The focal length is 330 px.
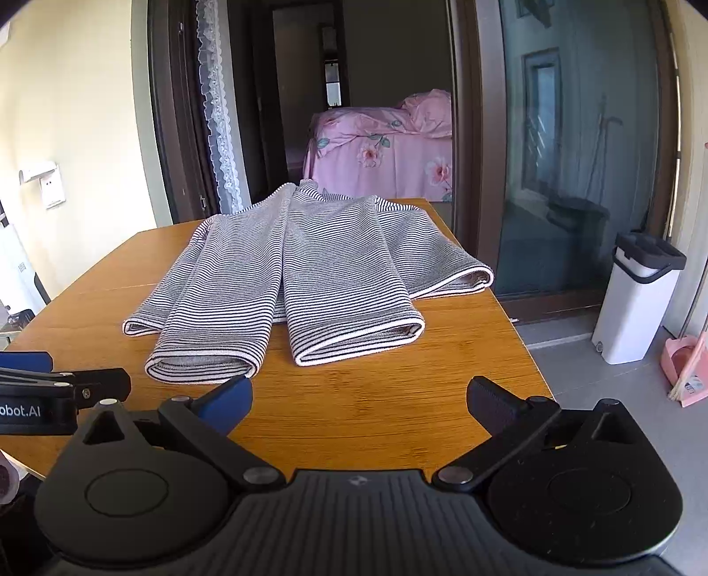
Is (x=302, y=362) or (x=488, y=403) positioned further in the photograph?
(x=302, y=362)

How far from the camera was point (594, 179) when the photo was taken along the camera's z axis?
1140 mm

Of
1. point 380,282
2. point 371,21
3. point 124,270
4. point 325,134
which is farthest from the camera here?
point 371,21

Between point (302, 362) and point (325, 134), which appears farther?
point (325, 134)

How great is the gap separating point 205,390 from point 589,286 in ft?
4.356

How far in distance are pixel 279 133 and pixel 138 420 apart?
3605 millimetres

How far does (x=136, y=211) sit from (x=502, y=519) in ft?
2.907

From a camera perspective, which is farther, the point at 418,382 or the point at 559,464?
the point at 418,382

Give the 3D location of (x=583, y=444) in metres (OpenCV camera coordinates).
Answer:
(0.051, 0.033, 0.057)

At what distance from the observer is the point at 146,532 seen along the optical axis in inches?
1.34

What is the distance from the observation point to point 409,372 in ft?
0.679

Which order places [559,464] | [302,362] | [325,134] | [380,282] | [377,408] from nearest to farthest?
[559,464], [377,408], [302,362], [380,282], [325,134]

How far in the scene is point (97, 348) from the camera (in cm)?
24.2

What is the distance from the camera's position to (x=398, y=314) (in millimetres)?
222

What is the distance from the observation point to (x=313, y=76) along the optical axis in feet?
11.076

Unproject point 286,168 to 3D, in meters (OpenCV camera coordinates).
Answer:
(-0.766, -1.411, 3.310)

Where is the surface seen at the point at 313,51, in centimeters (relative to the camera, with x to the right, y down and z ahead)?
(-55.6, -305.9, 320.2)

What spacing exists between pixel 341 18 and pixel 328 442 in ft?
12.487

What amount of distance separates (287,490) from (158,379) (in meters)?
0.199

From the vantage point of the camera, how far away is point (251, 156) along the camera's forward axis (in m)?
2.644

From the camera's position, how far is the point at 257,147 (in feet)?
9.394

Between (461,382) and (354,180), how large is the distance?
4.162ft

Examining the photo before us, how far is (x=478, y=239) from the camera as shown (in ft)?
2.820
